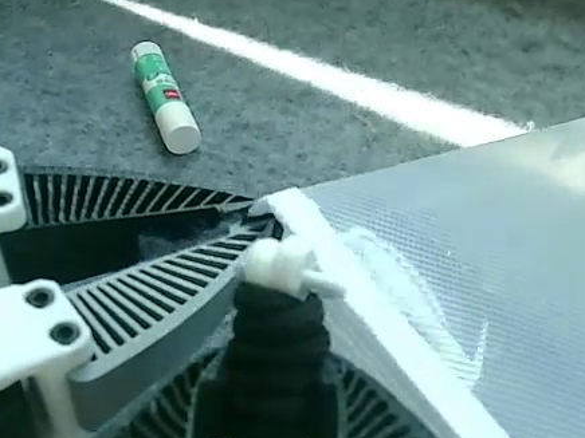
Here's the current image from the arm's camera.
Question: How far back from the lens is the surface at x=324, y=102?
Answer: about 13.5 in

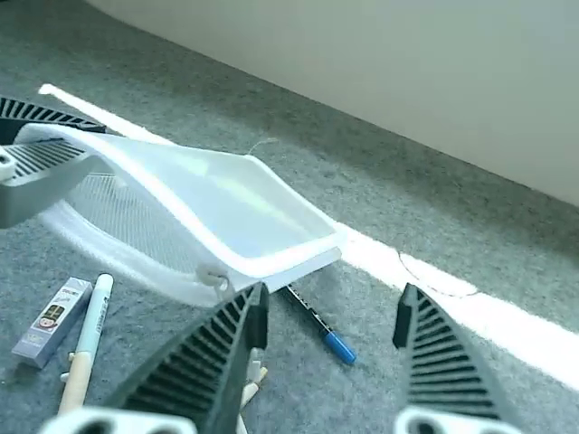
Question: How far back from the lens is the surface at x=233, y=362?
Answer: about 3.8 in

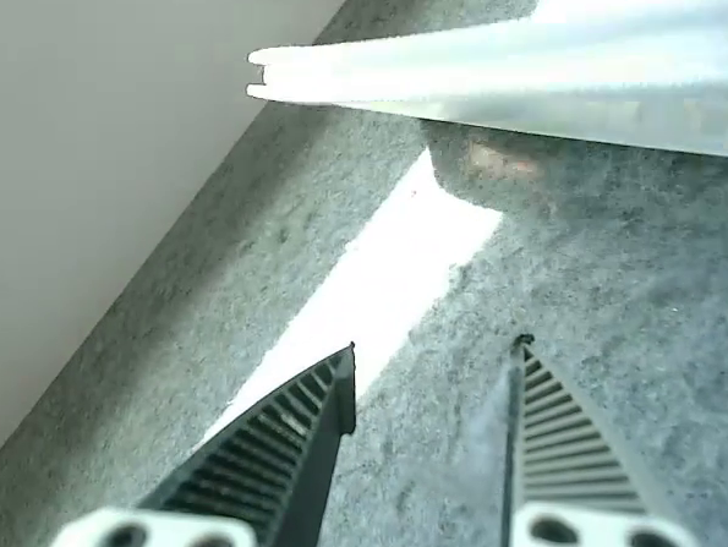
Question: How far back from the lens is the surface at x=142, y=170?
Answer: about 16.6 in

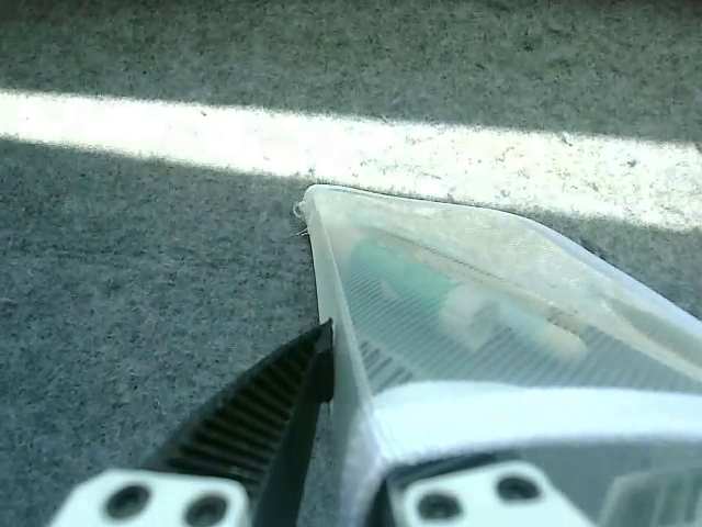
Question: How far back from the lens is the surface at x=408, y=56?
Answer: about 12.1 in

